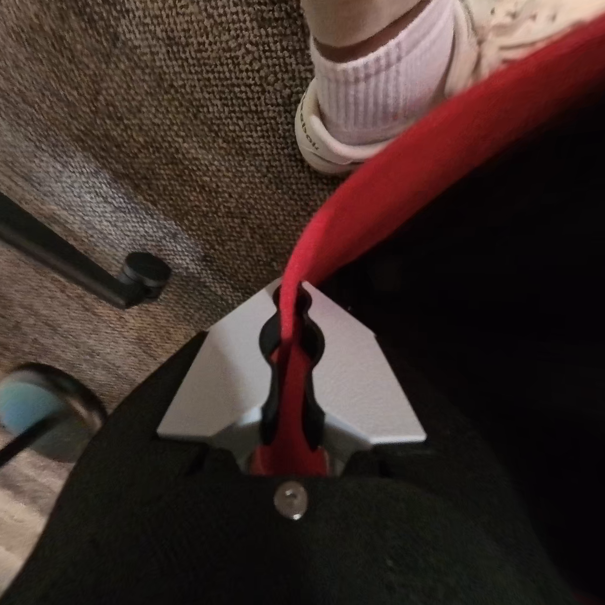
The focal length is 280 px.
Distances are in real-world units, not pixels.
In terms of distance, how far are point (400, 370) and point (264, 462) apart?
0.077m

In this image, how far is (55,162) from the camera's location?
14.69 inches

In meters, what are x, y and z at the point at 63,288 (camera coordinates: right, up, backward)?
(-0.395, 0.022, -0.451)

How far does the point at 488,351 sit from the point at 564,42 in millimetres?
165

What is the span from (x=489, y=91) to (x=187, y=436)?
12.5 centimetres

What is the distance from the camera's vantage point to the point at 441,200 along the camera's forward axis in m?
0.224

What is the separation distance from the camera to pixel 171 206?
372mm

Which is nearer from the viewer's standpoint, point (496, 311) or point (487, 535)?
point (487, 535)

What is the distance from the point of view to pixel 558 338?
0.164 metres

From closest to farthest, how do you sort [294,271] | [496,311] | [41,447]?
[294,271] < [496,311] < [41,447]

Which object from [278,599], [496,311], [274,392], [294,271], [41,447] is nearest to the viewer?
[278,599]

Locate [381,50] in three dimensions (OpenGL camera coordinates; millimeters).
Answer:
(46, 146, -166)

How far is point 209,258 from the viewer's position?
1.286 feet

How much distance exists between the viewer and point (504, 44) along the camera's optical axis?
0.201 m

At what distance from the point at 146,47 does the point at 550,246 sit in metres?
0.426

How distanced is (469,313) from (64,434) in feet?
2.386

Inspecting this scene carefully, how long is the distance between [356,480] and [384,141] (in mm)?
256

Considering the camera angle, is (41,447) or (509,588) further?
(41,447)

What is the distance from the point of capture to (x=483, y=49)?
0.664 feet

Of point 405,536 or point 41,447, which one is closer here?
point 405,536

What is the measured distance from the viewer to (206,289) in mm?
411

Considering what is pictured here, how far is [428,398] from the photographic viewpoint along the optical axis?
0.243 ft

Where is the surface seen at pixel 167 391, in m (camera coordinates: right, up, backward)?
(-0.036, -0.023, -0.073)
